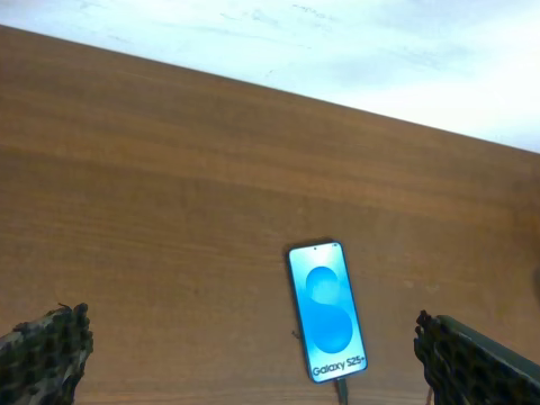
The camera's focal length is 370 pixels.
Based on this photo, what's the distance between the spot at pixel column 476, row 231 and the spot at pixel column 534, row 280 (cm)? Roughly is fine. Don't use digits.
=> twelve centimetres
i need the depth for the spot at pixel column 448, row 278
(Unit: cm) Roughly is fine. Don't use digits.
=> fifty-two centimetres
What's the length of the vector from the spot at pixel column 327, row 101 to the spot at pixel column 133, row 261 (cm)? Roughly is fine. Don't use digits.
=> thirty-five centimetres
